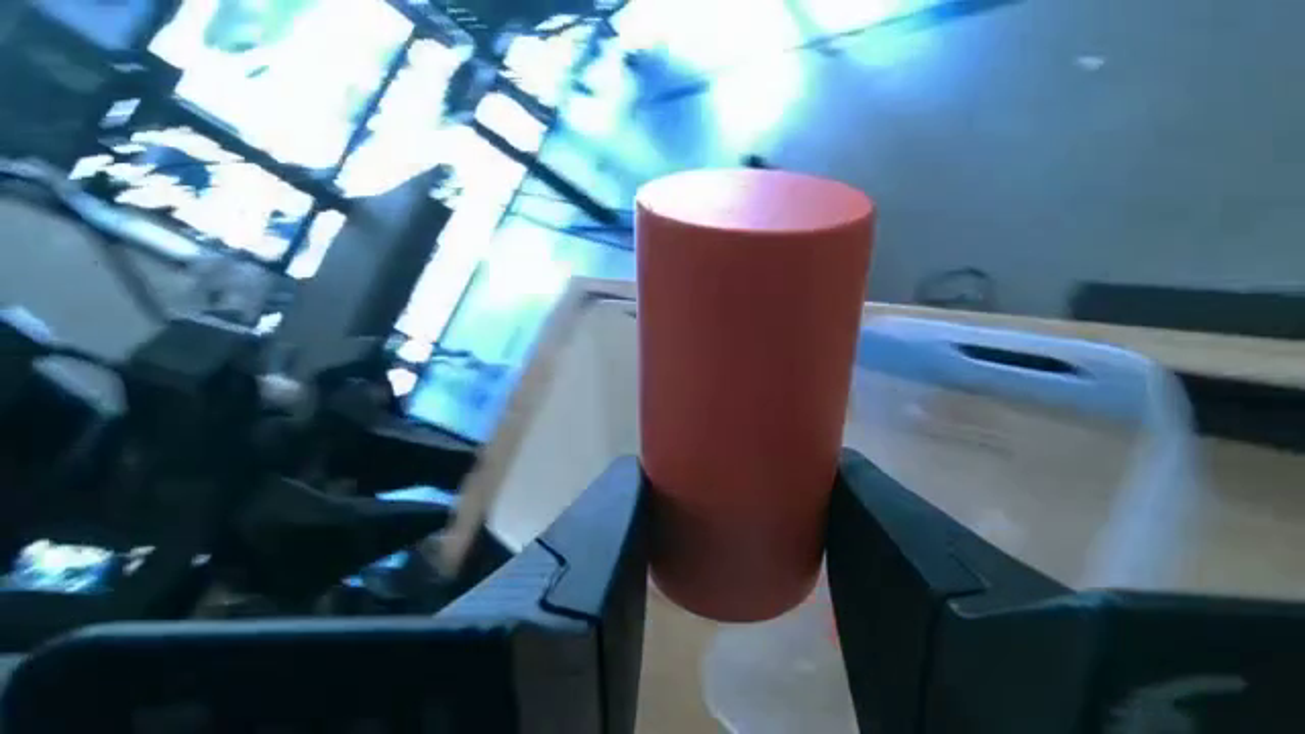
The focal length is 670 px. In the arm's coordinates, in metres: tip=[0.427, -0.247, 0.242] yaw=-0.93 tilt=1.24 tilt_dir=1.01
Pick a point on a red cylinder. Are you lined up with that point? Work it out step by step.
Red cylinder: at (753, 388)
Going straight down, the gripper lands at: (729, 482)
Gap right in the picture ≈ 0.023 m
Gap up in the picture ≈ -0.007 m (as if seen from straight overhead; perspective puts the point's pixel above the landing spot)
Picture right, in the arm's axes = (cos(yaw), sin(yaw)) = (cos(-0.93), sin(-0.93)) = (0.598, -0.802)
Picture up, in the arm's axes = (-sin(yaw), cos(yaw)) = (0.802, 0.598)
Move = gap right × picture right + gap up × picture up = 0.023 × (0.598, -0.802) + (-0.007) × (0.802, 0.598) = (0.008, -0.023) m
New position = tip + move = (0.427, -0.247) + (0.008, -0.023) = (0.435, -0.270) m
Distance to move = √(0.008² + (-0.023)²) = 0.024 m
Lined up (within 0.02 m)? 0.024 ≥ 0.02, so no
